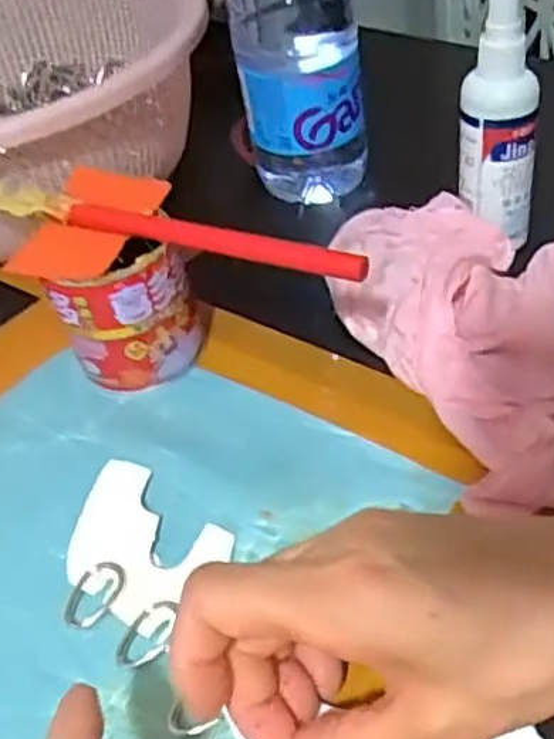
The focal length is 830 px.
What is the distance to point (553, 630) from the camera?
0.21m

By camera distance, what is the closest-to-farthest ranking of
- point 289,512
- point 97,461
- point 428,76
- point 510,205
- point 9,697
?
point 9,697 → point 289,512 → point 97,461 → point 510,205 → point 428,76

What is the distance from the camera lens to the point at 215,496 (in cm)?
36.1

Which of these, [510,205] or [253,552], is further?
[510,205]

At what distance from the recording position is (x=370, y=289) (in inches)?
16.61

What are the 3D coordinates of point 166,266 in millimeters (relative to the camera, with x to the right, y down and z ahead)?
(-50, -46, 392)

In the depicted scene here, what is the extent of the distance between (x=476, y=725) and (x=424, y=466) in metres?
0.15

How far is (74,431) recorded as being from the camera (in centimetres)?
40.6

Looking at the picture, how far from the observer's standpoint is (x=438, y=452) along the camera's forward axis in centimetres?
36.4

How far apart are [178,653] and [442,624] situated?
78 mm

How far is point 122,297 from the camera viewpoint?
1.268 feet

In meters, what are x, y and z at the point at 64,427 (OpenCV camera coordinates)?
(-0.101, 0.029, 0.409)

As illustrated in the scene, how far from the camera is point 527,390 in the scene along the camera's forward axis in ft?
1.20

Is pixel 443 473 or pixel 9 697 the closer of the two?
pixel 9 697

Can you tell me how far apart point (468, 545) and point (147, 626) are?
14.3cm

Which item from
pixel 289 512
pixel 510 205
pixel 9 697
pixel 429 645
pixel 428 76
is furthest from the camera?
pixel 428 76

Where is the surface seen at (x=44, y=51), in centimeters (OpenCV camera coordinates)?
(-17.2, -23.7, 66.6)

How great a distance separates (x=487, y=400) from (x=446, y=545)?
0.466 feet

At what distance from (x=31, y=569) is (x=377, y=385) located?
0.577ft

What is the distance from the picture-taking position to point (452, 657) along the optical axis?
0.21 m

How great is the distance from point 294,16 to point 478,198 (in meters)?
0.15

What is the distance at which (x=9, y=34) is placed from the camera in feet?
2.18

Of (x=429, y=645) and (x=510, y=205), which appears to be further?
(x=510, y=205)
